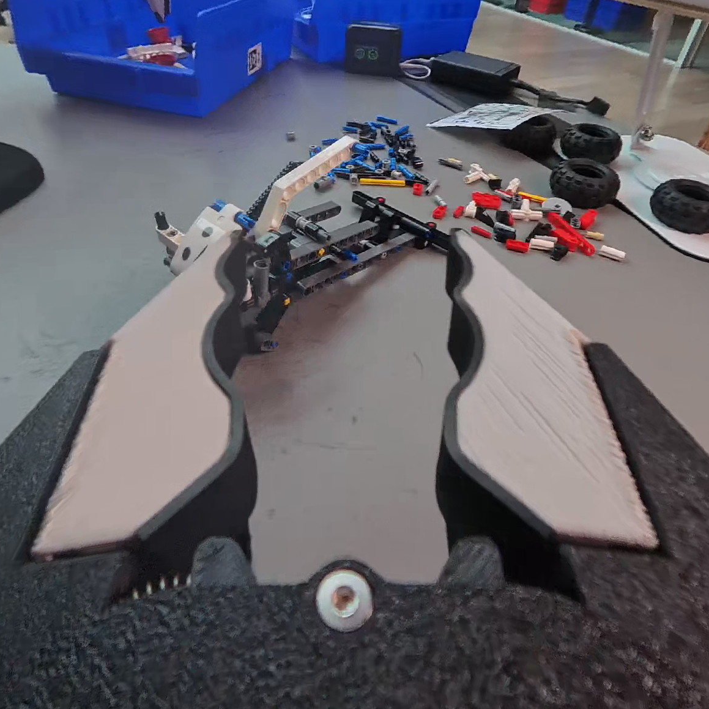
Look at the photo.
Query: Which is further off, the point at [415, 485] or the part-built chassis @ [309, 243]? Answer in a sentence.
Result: Looking at the point at [415, 485] and the part-built chassis @ [309, 243], the one further back is the part-built chassis @ [309, 243].
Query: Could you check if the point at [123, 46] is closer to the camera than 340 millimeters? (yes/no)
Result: no
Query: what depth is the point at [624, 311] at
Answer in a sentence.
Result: The point at [624, 311] is at a depth of 32.1 centimeters.
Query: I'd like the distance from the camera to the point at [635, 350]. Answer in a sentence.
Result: The distance from the camera to the point at [635, 350] is 29.8 centimeters.
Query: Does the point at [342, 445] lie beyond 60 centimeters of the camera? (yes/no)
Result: no
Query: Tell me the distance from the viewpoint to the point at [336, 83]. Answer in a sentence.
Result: From the lens, the point at [336, 83] is about 59.8 centimeters away.
